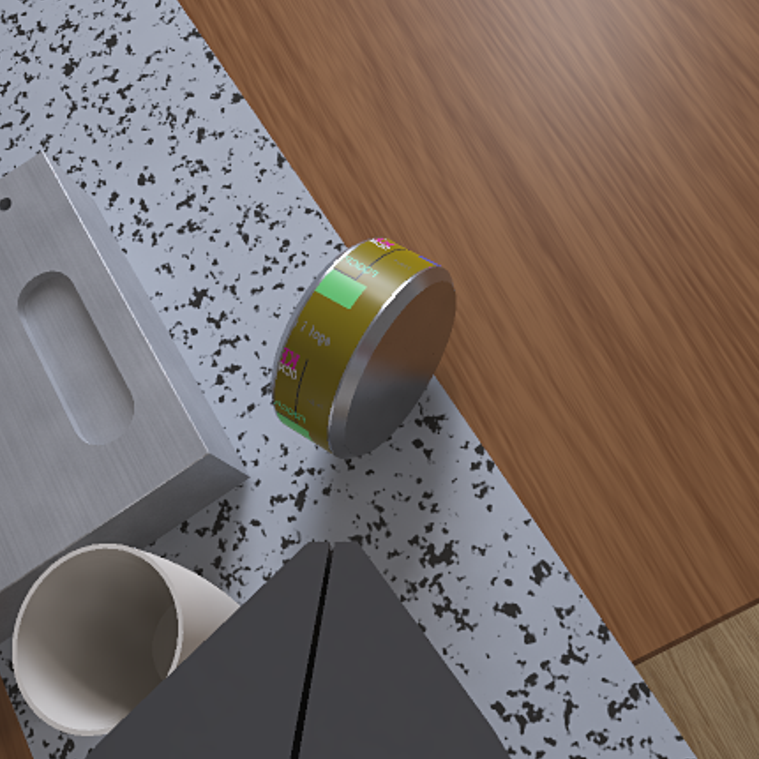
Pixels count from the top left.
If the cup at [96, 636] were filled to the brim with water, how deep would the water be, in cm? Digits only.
8.5

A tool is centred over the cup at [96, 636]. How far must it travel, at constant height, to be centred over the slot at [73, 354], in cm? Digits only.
12.5

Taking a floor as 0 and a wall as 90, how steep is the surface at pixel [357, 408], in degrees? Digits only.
89

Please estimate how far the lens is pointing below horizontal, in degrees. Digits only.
68

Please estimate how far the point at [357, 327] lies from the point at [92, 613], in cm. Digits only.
15.0

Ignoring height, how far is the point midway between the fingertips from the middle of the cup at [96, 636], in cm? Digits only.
11.6

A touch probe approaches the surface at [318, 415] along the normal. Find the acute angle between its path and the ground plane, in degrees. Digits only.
34

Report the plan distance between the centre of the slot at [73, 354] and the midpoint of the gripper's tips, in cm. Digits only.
19.9

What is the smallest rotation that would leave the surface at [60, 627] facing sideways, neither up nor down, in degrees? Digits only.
3

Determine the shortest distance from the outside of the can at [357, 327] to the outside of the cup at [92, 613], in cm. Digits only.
6.6

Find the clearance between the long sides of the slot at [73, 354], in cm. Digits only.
2.8

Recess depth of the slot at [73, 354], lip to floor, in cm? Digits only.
0.6

